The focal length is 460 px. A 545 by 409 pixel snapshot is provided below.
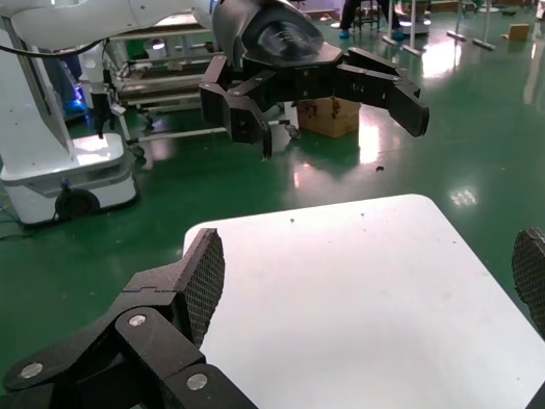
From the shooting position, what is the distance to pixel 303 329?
2.385ft

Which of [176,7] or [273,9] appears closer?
[273,9]

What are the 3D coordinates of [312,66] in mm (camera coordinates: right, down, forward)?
(31, -105, 345)

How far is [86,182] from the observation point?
2376 millimetres

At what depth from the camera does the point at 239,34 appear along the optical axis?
0.361 meters

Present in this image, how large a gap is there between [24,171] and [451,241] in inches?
78.07

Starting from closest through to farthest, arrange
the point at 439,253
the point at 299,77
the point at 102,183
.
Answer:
the point at 299,77 < the point at 439,253 < the point at 102,183

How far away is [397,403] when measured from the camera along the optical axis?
0.592 meters

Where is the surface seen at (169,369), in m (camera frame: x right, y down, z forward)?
(-0.020, 0.032, 0.090)

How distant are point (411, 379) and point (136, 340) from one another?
61.0 centimetres

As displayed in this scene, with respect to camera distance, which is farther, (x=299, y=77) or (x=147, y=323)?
(x=299, y=77)

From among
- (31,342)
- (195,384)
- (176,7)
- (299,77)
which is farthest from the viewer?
(31,342)

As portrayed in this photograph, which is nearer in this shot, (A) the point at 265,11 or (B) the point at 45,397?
(B) the point at 45,397

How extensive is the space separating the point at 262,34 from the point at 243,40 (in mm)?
16

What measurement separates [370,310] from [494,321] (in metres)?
0.202

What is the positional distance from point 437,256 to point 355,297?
0.196m

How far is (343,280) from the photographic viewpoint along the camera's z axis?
2.680 feet

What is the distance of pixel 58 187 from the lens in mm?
2323

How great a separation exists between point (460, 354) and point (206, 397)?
2.179 feet

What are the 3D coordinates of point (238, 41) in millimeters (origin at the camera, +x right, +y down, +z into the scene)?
(-25, -126, 360)

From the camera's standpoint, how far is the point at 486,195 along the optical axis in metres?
2.172

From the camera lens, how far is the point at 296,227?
0.975 meters

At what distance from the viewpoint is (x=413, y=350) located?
0.663 metres
